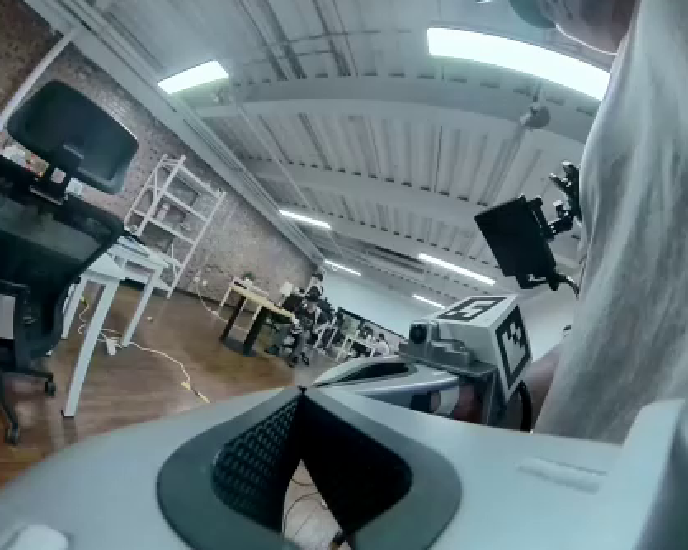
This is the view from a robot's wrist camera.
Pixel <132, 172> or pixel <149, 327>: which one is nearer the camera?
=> pixel <149, 327>
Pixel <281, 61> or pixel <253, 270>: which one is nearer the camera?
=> pixel <281, 61>
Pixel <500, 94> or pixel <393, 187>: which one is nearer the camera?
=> pixel <500, 94>
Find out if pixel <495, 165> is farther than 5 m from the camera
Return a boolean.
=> false
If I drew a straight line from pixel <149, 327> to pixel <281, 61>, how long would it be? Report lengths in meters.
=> 3.02
